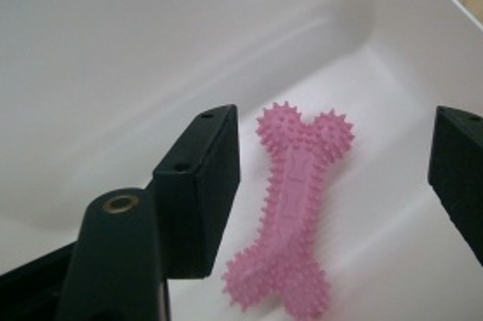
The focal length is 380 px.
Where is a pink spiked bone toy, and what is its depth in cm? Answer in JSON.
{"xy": [275, 268], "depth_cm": 19.7}
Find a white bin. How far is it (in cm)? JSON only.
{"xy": [125, 16], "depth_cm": 18.7}
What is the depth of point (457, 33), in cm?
19.5
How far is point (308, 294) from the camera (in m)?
0.195
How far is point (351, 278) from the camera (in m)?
0.226
